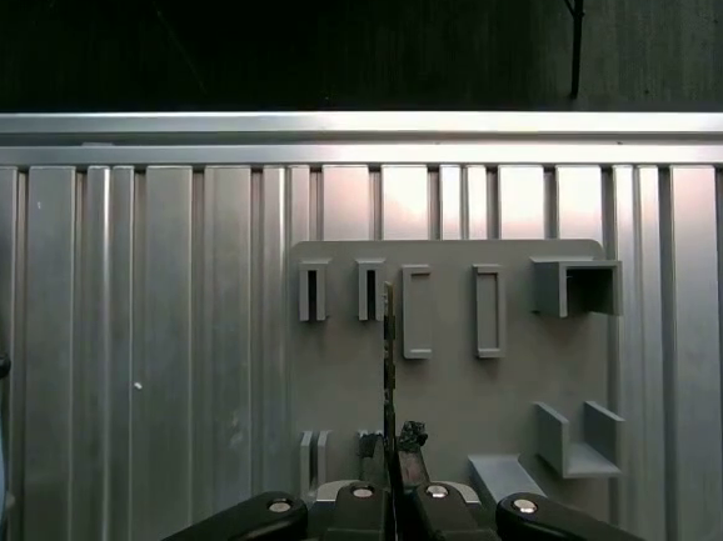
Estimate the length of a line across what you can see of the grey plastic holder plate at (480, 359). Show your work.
Real size ≈ 20.7 cm
Edge pixels: (292, 377), (606, 379)
Apparent size = √((606 − 292)² + (379 − 377)²) = 314 px
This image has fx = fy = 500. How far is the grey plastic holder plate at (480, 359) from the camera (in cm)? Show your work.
Distance = focal length × real size / apparent size = 500 × 20.7 / 314 = 33.0 cm
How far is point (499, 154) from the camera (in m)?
0.336
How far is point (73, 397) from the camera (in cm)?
32.7
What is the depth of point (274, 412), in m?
0.328
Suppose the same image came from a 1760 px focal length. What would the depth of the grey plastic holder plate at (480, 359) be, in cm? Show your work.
Distance = focal length × real size / apparent size = 1760 × 20.7 / 314 = 116.0 cm
